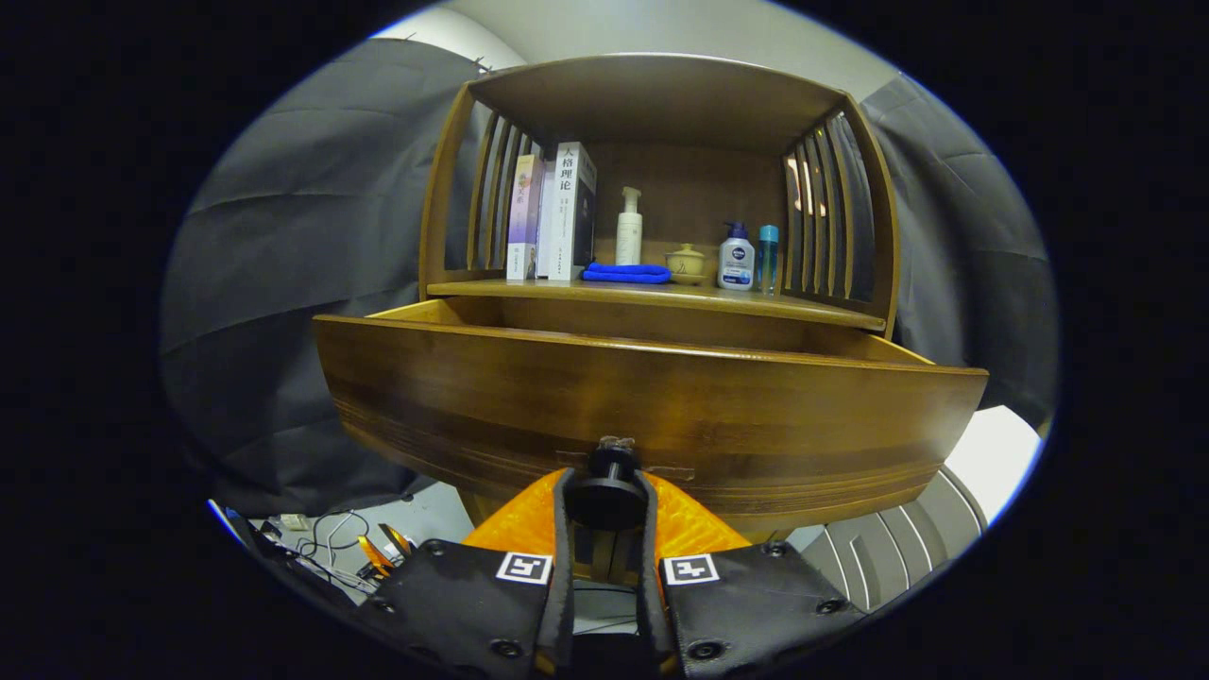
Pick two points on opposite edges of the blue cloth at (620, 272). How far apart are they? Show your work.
Physical size ≈ 13.3 cm
Opposite edges: (584, 271), (670, 275)
Apparent size = √((670 − 584)² + (275 − 271)²) = 86 px
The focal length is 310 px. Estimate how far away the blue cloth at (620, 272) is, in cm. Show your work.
Distance = focal length × physical size / apparent size = 310 × 13.3 / 86 = 47.9 cm
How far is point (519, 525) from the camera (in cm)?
8.6
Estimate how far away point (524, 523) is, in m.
0.09
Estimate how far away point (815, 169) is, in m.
0.35
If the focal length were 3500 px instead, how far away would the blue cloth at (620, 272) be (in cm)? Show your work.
Distance = focal length × physical size / apparent size = 3500 × 13.3 / 86 = 541.3 cm
